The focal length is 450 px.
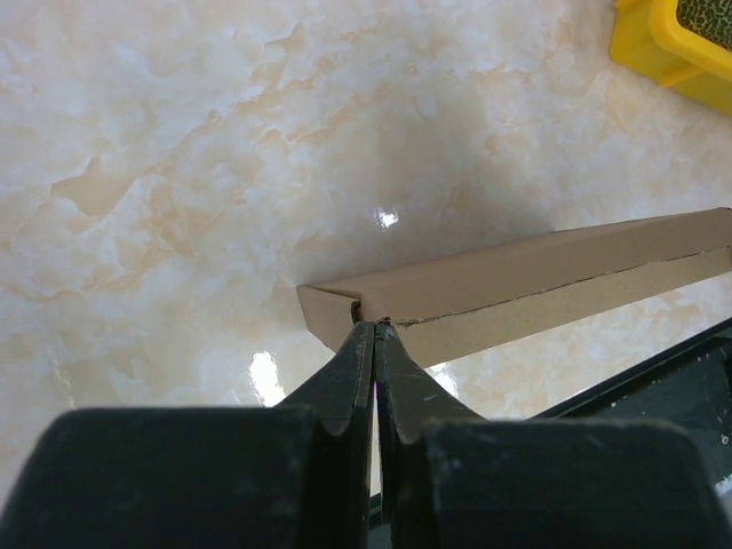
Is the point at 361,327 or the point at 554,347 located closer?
the point at 361,327

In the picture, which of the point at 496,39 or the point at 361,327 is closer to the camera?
the point at 361,327

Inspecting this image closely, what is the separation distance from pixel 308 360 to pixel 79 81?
209mm

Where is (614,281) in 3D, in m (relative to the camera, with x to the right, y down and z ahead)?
(0.093, 0.003, 0.170)

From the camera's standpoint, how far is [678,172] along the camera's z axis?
38.5cm

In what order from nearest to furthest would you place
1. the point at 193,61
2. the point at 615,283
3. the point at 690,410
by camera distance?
the point at 615,283 < the point at 193,61 < the point at 690,410

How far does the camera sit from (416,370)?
100mm

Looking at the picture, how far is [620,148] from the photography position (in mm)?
365

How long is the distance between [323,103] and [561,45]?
199 millimetres

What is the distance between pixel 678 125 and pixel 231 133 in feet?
1.22

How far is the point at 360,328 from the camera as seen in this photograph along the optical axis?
0.14 metres

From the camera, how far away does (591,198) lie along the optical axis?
35.7 centimetres

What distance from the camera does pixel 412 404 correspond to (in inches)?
3.14

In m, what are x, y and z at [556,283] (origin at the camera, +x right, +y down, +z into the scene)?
(0.068, 0.003, 0.164)

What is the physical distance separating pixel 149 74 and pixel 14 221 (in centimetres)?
11.0

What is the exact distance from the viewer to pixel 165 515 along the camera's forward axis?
0.097ft

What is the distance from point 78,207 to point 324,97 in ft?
0.52

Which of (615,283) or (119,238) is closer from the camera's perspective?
(615,283)

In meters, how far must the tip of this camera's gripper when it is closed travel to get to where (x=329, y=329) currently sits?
0.07

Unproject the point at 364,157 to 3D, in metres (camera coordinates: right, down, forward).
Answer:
(-0.005, -0.079, 0.298)

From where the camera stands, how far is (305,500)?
0.04 meters

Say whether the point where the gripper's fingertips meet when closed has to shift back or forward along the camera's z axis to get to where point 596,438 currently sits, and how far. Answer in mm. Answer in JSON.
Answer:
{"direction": "back", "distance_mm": 117}

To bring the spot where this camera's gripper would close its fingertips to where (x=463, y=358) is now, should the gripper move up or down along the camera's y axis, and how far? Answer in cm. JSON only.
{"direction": "down", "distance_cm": 4.1}

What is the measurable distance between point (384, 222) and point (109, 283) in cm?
17.2

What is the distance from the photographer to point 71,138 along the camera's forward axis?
24.6 cm

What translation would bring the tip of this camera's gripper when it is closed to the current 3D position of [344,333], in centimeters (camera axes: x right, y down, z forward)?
(-1.2, 0.5, 3.6)

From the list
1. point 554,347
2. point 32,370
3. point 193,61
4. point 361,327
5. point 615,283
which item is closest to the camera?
point 361,327
